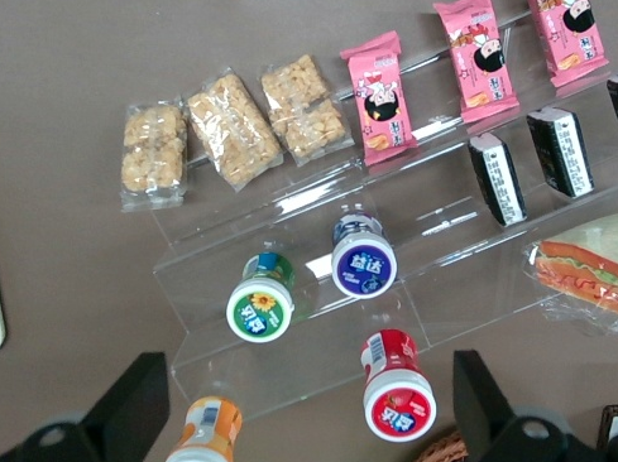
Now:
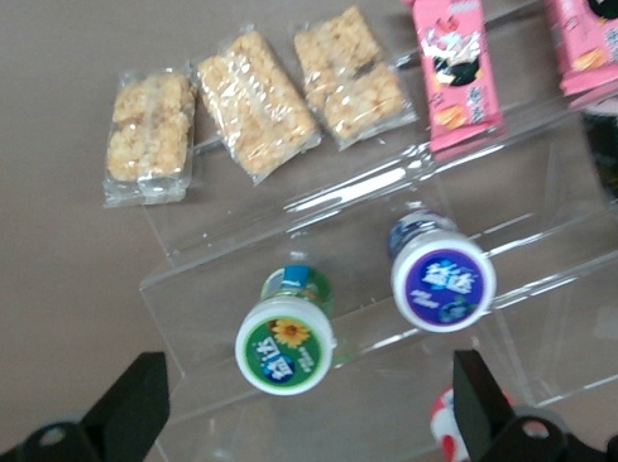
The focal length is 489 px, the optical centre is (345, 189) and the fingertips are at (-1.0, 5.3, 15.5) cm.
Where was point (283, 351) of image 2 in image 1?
[259, 314]
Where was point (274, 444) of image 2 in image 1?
[255, 376]
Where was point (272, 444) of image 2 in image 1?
[253, 376]
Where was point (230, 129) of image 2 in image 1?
[215, 150]
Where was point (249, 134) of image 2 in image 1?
[230, 154]
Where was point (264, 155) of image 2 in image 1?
[242, 171]
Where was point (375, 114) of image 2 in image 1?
[323, 140]
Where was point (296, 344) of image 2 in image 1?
[267, 309]
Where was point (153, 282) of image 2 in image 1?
[162, 267]
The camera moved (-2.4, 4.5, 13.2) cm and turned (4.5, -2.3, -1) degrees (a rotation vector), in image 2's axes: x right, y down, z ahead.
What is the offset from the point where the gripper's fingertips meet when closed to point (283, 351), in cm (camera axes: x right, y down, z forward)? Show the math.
In image 1: (259, 314)
Lens distortion: small
Without the rotation = (259, 314) rotated by (-4.5, 2.3, 1) degrees = (275, 354)
Disparity in x = 275 - 283 = -8 px, too small to triangulate
Estimated depth ≈ 27.2 cm
Right of the camera = (x - centre x) · depth / focal length = (283 - 345) · 27.2 / 489 = -3.4 cm
Down from the camera = (y - centre y) · depth / focal length = (351 - 189) · 27.2 / 489 = 9.0 cm
From the fingertips = (right, down, depth) - fingertips = (-3.4, 9.0, 27.2) - (-1.0, 5.3, 15.5) = (-2.4, 3.7, 11.7) cm
Between the fingers? no
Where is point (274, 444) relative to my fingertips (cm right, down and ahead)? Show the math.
In image 1: (255, 376)
Lens distortion: small
Without the rotation = (255, 376) rotated by (-4.5, 2.3, 1) degrees = (269, 419)
Disparity in y = 419 - 444 = -25 px
Pixels from centre = 419 - 189 = 230 px
Depth = (focal length · move down - pixels from centre · move ahead) / disparity = (489 · 4.5 - 230 · 13.2) / (-25) = (2200.5 - 3036) / (-25) = -835.5 / (-25) = 33.4 cm
Right of the camera ≈ -4.9 cm
Down from the camera ≈ 17.7 cm
From the fingertips = (right, down, depth) - fingertips = (-4.9, 17.7, 33.4) - (-1.0, 5.3, 15.5) = (-3.9, 12.4, 17.9) cm
Between the fingers? no
